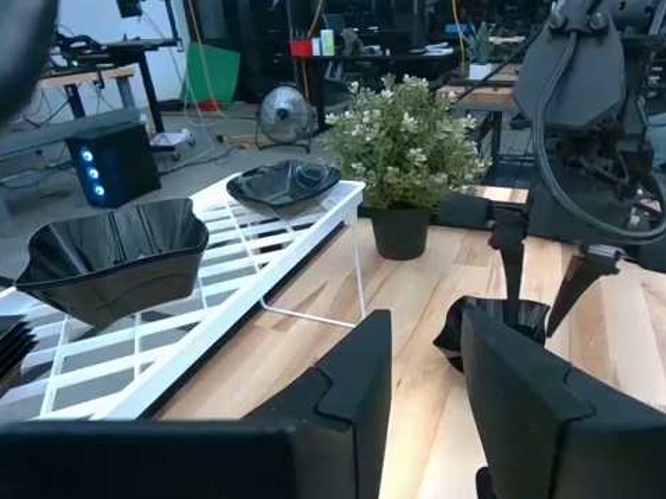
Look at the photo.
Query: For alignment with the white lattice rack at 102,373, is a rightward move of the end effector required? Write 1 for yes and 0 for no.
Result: 0
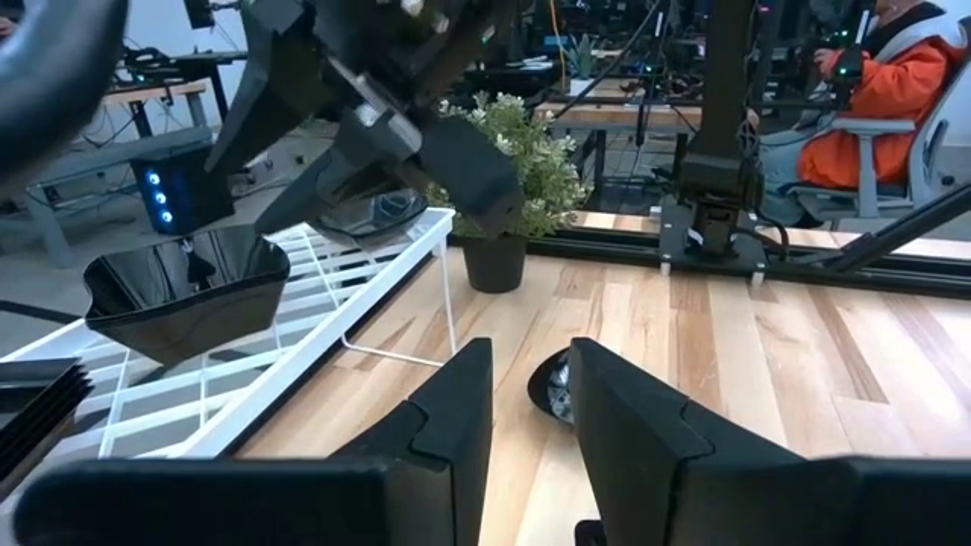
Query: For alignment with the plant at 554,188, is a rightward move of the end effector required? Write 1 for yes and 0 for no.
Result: 1
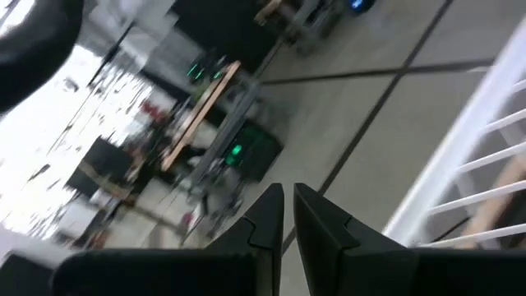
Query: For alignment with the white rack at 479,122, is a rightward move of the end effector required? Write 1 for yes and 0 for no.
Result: 1
